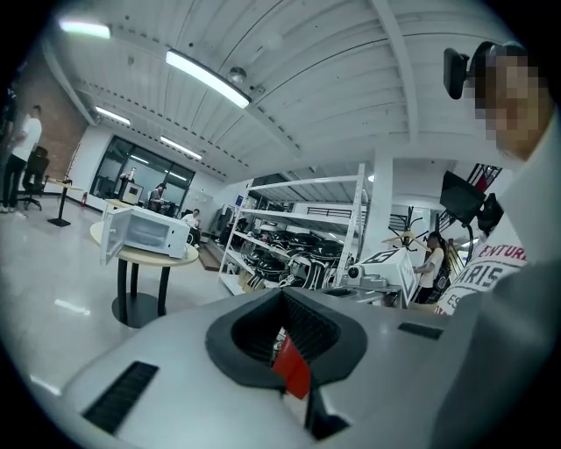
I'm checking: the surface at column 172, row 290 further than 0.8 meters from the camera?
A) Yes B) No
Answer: A
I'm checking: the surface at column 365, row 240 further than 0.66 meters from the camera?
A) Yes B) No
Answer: A
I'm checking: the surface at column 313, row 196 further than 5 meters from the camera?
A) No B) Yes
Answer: A
